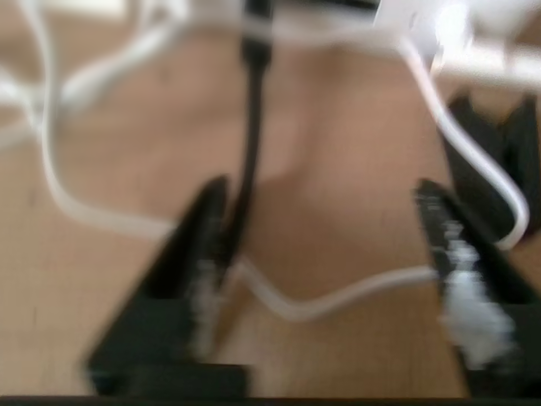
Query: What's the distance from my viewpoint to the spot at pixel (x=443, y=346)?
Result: approx. 13.3 cm
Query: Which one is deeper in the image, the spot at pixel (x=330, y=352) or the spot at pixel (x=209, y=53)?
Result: the spot at pixel (x=209, y=53)
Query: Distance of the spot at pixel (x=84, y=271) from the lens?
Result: approx. 13.9 cm
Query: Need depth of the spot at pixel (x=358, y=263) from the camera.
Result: approx. 14.3 cm
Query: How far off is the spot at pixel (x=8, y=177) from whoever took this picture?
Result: approx. 15.3 cm
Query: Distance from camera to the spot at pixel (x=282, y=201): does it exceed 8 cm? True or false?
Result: true
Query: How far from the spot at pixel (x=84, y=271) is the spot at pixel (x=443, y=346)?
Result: approx. 13.8 cm
